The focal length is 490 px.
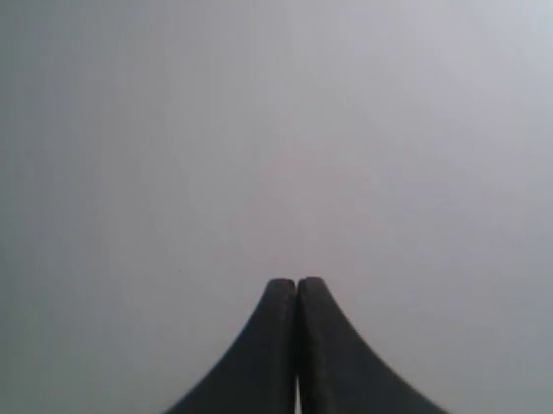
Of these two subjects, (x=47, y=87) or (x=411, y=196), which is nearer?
(x=411, y=196)

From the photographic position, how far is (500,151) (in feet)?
1.239

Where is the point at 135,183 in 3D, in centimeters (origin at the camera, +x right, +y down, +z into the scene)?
(-11.7, -2.0, 40.8)

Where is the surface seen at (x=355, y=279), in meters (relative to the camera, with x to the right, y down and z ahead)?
(0.063, 0.057, 0.387)

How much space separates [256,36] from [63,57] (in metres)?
0.165

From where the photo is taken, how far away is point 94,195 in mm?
411

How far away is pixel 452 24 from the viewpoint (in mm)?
383

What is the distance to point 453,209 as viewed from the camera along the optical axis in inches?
14.98

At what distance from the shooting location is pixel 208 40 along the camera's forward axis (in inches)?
15.89

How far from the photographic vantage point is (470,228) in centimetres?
37.9

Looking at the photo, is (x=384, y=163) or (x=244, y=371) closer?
(x=244, y=371)

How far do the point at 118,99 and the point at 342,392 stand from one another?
1.265ft

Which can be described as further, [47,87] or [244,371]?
[47,87]

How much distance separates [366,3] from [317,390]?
0.378m

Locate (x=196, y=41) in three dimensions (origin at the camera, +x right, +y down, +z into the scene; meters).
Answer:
(-0.067, -0.139, 0.405)

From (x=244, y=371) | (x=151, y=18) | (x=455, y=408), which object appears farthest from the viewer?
(x=151, y=18)

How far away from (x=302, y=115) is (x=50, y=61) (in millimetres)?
219

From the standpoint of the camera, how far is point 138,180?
408 mm

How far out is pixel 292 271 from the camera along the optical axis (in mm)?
392

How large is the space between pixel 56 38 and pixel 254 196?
0.217m

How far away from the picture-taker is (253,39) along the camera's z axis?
40.0 cm

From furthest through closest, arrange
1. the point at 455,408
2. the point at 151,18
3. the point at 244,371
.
the point at 151,18 > the point at 455,408 > the point at 244,371

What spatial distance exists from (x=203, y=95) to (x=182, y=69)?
28 millimetres
